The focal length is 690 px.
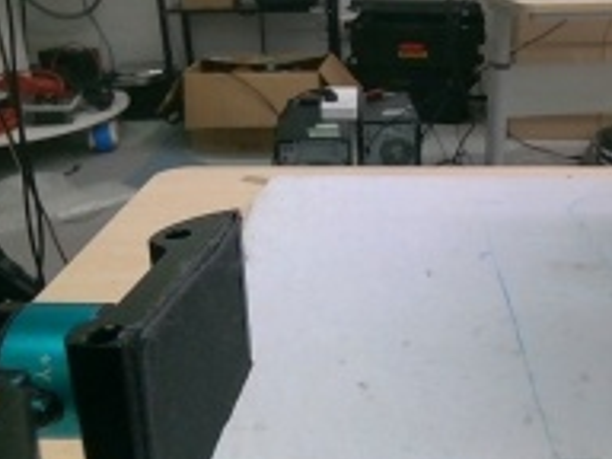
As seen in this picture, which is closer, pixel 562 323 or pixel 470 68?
pixel 562 323

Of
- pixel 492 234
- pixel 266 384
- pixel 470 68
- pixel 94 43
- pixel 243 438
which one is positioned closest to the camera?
pixel 243 438

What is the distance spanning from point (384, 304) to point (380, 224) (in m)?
0.092

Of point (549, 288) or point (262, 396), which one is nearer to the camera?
point (262, 396)

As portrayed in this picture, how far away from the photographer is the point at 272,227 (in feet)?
1.352

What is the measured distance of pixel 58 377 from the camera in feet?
0.266

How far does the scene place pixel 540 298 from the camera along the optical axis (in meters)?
0.316

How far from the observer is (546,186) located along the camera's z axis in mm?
451

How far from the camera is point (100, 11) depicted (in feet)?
10.652

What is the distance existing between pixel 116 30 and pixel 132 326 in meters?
3.418

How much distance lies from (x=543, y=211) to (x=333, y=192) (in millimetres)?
136

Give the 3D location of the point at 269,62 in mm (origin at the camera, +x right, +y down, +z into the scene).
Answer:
(-135, -663, 2785)

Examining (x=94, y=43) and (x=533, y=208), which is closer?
(x=533, y=208)

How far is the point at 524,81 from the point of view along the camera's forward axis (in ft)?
7.510

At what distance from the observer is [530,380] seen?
259 mm

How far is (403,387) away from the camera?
0.859 ft

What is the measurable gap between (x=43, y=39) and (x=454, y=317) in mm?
3325

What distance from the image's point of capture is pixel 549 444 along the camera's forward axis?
0.226m

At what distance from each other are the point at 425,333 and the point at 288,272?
89mm

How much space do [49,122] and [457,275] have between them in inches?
96.55

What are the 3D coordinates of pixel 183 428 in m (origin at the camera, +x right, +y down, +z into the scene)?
(-0.014, 0.024, 0.085)

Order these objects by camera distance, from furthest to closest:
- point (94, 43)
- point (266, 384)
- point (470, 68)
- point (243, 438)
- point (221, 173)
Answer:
point (94, 43) → point (470, 68) → point (221, 173) → point (266, 384) → point (243, 438)

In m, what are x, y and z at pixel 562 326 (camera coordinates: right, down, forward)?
(0.113, 0.043, 0.292)
